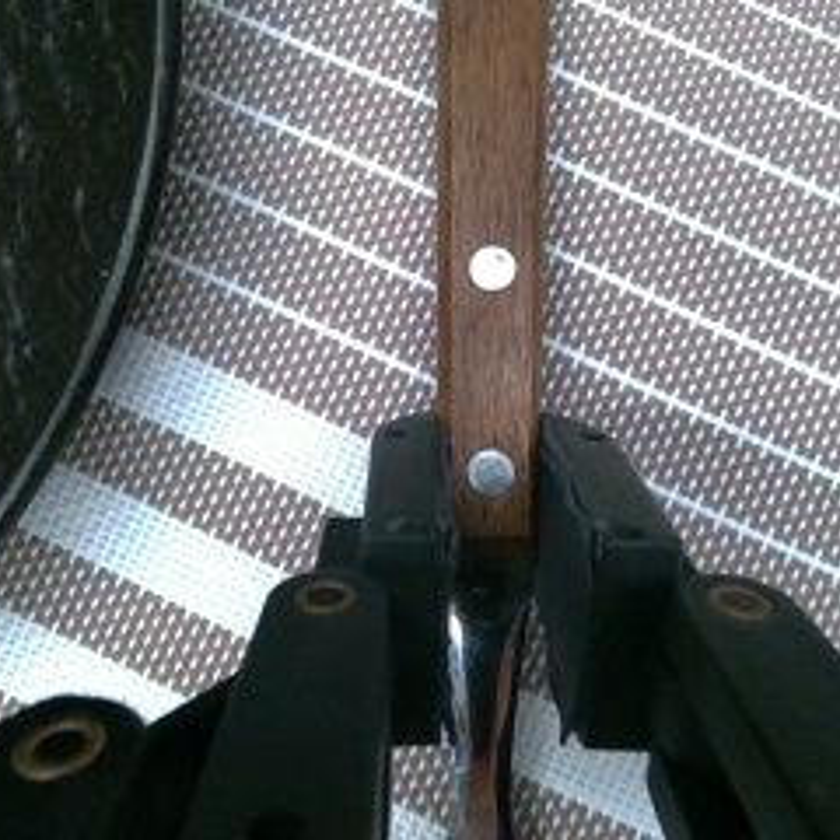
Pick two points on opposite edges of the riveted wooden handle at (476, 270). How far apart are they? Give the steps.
Actual size ≈ 1.2 cm
Endpoints: (440, 270), (541, 271)
Size in pixels = √((541 − 440)² + (271 − 270)²) = 101 px
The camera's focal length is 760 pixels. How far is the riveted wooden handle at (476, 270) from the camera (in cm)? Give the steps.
Distance = focal length × actual size ÷ size in pixels = 760 × 1.2 ÷ 101 = 9.0 cm
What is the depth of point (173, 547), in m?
0.114
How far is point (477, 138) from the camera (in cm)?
8.6
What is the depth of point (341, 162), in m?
0.118
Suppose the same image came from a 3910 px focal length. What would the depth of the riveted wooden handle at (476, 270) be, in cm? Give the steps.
Distance = focal length × actual size ÷ size in pixels = 3910 × 1.2 ÷ 101 = 46.5 cm
